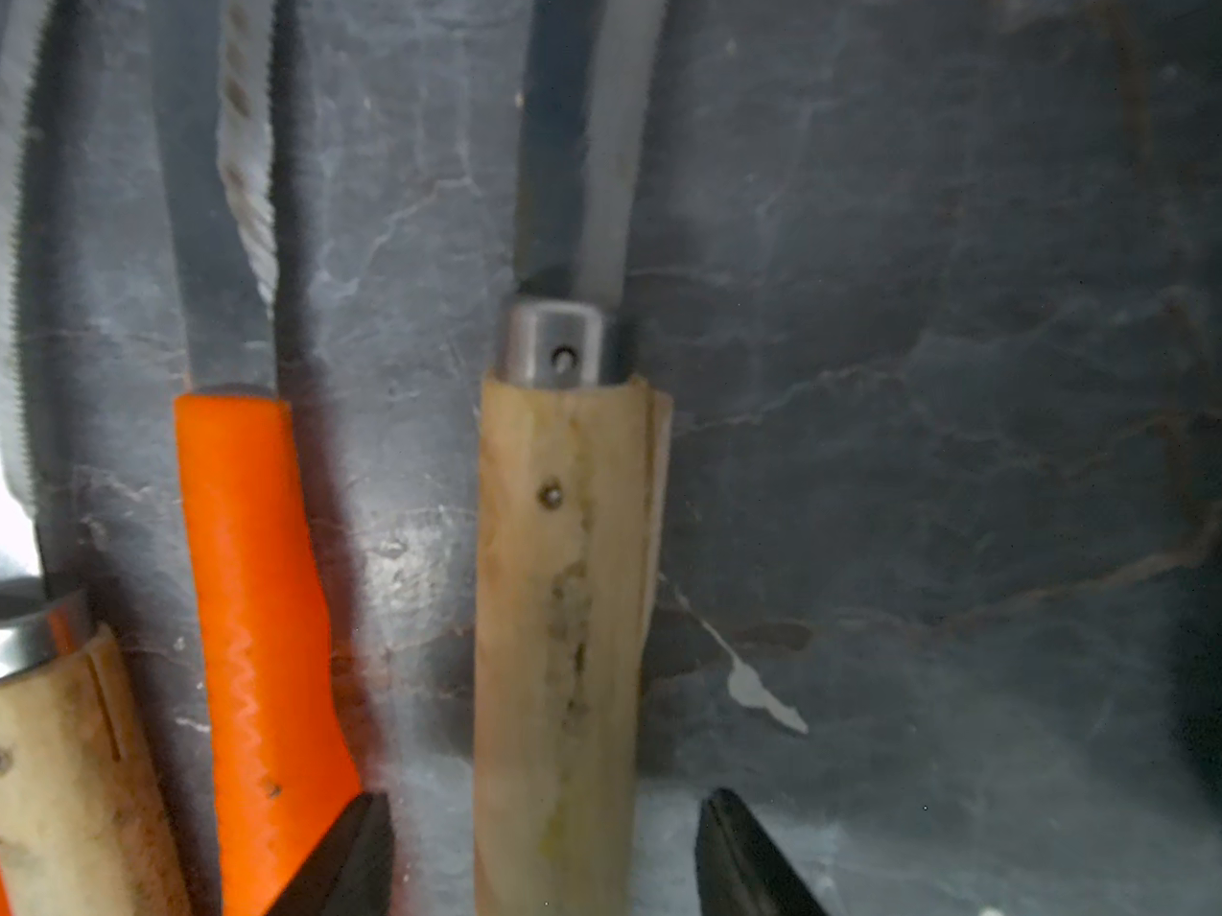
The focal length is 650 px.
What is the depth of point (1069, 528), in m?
0.09
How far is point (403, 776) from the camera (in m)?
0.11
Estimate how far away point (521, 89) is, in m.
0.08
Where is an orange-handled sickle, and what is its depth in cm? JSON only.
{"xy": [285, 775], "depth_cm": 9.6}
